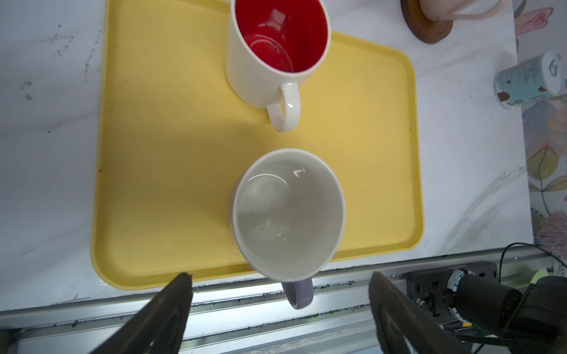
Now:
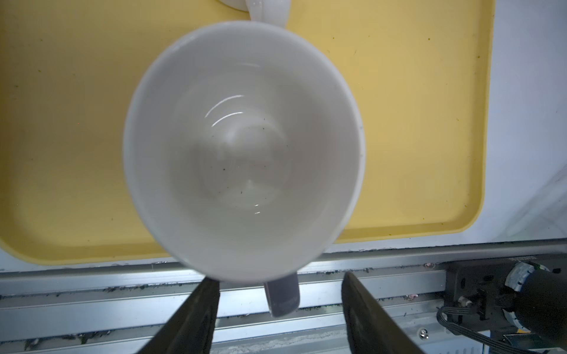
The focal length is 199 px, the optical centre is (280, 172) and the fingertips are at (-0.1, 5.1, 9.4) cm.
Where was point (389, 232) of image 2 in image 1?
[363, 252]
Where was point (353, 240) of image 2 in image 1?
[340, 259]
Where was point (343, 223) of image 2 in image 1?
[336, 245]
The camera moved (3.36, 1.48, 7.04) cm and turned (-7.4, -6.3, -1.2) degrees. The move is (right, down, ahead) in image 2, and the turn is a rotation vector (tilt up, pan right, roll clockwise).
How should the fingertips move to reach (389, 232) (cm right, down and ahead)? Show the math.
In image 1: (363, 252)
Lens distortion: small
Without the rotation = (363, 252) rotated by (7.4, 6.3, 1.2) degrees = (384, 229)
Parallax in x = 384 − 389 = -5 px, too small to triangulate
Estimated depth ≈ 18.1 cm
Right of the camera ≈ 9.9 cm
Down from the camera ≈ 5.1 cm
Offset = (right, down, depth) − fingertips = (9.9, 5.1, 18.1) − (-0.1, 5.1, 9.4) = (10.0, 0.0, 8.7) cm
Would the fingertips close on that exact spot? no
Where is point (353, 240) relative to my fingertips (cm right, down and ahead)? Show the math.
In image 1: (340, 259)
Lens distortion: small
Without the rotation = (340, 259) rotated by (7.4, 6.3, 1.2) degrees = (360, 234)
Parallax in x = 360 − 353 = 7 px, too small to triangulate
Estimated depth ≈ 17.0 cm
Right of the camera ≈ 6.2 cm
Down from the camera ≈ 5.4 cm
Offset = (right, down, depth) − fingertips = (6.2, 5.4, 17.0) − (-0.1, 5.1, 9.4) = (6.3, 0.3, 7.6) cm
Would the fingertips close on that exact spot? no
